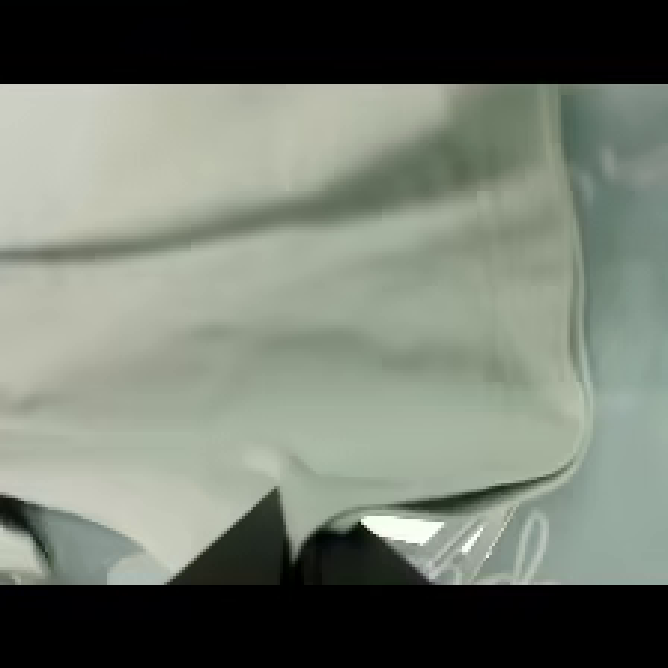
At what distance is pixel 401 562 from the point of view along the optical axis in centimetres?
14.1

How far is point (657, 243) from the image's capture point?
0.559 feet

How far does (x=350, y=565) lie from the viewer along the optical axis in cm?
13.8
